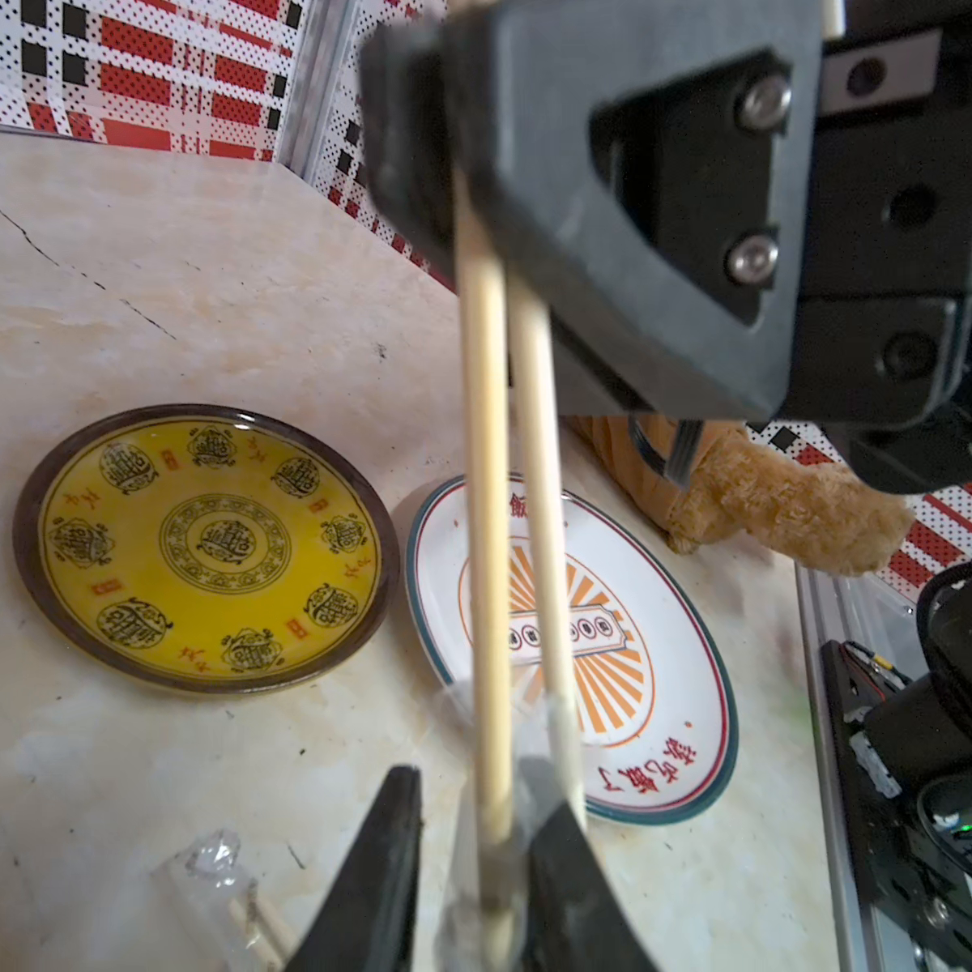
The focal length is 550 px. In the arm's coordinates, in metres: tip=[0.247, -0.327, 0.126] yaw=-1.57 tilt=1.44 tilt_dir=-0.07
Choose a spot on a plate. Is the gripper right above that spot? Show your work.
Plate: at (206, 548)
Going straight down, the gripper lands at: (466, 790)
Gap right in the picture ≈ -0.075 m
Gap up in the picture ≈ 0.131 m
Picture right, in the arm's axes = (cos(yaw), sin(yaw)) = (cos(-1.57), sin(-1.57)) = (0.001, -1.000)
Picture up, in the arm's axes = (-sin(yaw), cos(yaw)) = (1.000, 0.001)
Move = gap right × picture right + gap up × picture up = -0.075 × (0.001, -1.000) + 0.131 × (1.000, 0.001) = (0.131, 0.075) m
New position = tip + move = (0.247, -0.327) + (0.131, 0.075) = (0.378, -0.252) m
Length of the move = √(0.131² + 0.075²) = 0.151 m
Lined up (within 0.02 m)? 0.151 ≥ 0.02, so no
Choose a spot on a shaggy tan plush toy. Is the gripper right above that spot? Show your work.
Shaggy tan plush toy: at (810, 511)
Going straight down, the gripper lands at: (466, 790)
Gap right in the picture ≈ 0.260 m
Gap up in the picture ≈ 0.232 m
Picture right, in the arm's axes = (cos(yaw), sin(yaw)) = (cos(-1.57), sin(-1.57)) = (0.001, -1.000)
Picture up, in the arm's axes = (-sin(yaw), cos(yaw)) = (1.000, 0.001)
Move = gap right × picture right + gap up × picture up = 0.260 × (0.001, -1.000) + 0.232 × (1.000, 0.001) = (0.232, -0.260) m
New position = tip + move = (0.247, -0.327) + (0.232, -0.260) = (0.479, -0.587) m
Length of the move = √(0.232² + (-0.260)²) = 0.348 m
Lined up (within 0.02 m)? 0.348 ≥ 0.02, so no
